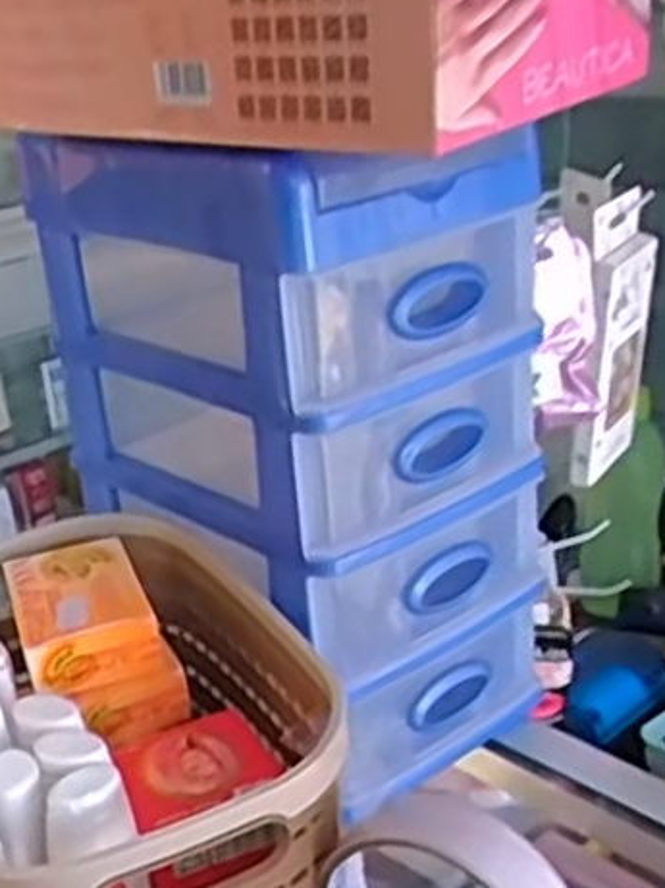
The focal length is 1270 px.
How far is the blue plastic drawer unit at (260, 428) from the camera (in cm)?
54.9
